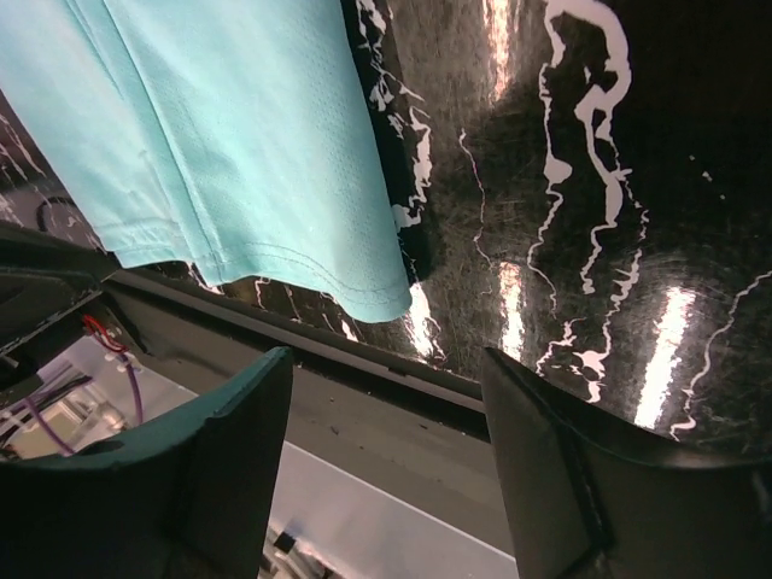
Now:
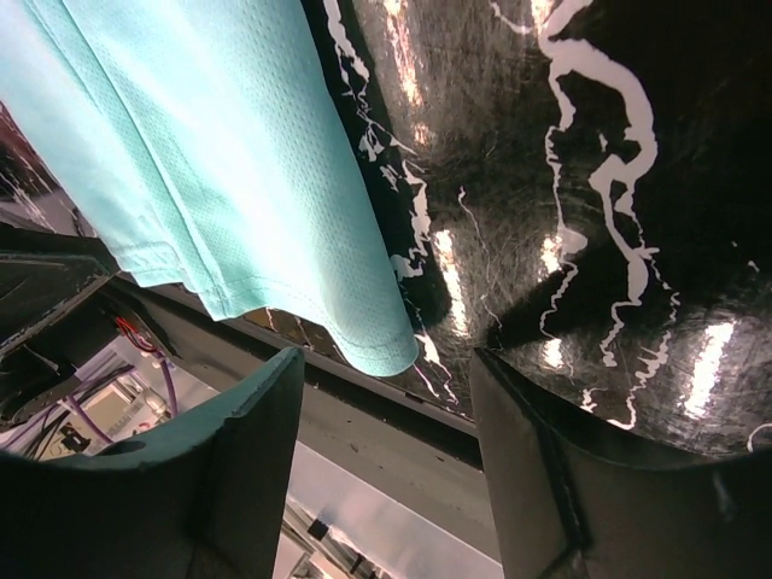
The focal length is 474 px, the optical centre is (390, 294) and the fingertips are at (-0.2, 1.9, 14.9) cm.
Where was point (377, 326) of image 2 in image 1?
[378, 270]
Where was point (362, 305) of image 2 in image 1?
[367, 247]
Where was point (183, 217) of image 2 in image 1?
[185, 181]
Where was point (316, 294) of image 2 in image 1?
[318, 246]
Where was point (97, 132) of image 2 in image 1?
[95, 103]
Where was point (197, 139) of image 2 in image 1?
[208, 99]
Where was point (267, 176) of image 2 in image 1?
[282, 125]
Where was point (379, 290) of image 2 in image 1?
[382, 233]
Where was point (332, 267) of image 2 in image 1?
[342, 208]
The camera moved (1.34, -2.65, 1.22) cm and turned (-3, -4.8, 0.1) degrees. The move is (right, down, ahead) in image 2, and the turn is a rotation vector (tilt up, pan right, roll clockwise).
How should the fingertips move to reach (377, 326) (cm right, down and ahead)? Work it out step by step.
Same point in image 1: (378, 270)
Lens distortion: small
Without the rotation = (378, 270) rotated by (3, 4.8, -0.1) degrees = (418, 245)
Shift in y = 245 − 326 = -81 px
Pixels from centre = 245 − 294 = -49 px
Depth = (focal length × move down − pixels from centre × move ahead) ÷ shift = (474 × (-2.65) − (-49) × 1.22) ÷ (-81) = (-1256.1 − (-59.78)) ÷ (-81) = -1196.32 ÷ (-81) = 14.8 cm
Right of the camera = (x − centre x) × depth ÷ focal length = (377 − 390) × 14.8 ÷ 474 = -0.4 cm
Down from the camera = (y − centre y) × depth ÷ focal length = (326 − 294) × 14.8 ÷ 474 = 1.0 cm
Offset = (right, down, depth) − fingertips = (-0.4, 1.0, 14.8) − (-0.2, 1.9, 14.9) = (-0.2, -0.9, -0.1) cm
Would the fingertips close on that exact spot? maybe
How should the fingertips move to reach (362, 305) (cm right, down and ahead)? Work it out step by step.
Same point in image 1: (367, 247)
Lens distortion: small
Without the rotation = (367, 247) rotated by (3, 4.8, -0.1) degrees = (407, 222)
Shift in y = 222 − 305 = -83 px
Pixels from centre = 222 − 294 = -72 px
Depth = (focal length × move down − pixels from centre × move ahead) ÷ shift = (474 × (-2.65) − (-72) × 1.22) ÷ (-83) = (-1256.1 − (-87.84)) ÷ (-83) = -1168.26 ÷ (-83) = 14.1 cm
Right of the camera = (x − centre x) × depth ÷ focal length = (362 − 390) × 14.1 ÷ 474 = -0.8 cm
Down from the camera = (y − centre y) × depth ÷ focal length = (305 − 294) × 14.1 ÷ 474 = 0.3 cm
Offset = (right, down, depth) − fingertips = (-0.8, 0.3, 14.1) − (-0.2, 1.9, 14.9) = (-0.6, -1.6, -0.8) cm
Would the fingertips close on that exact spot? maybe
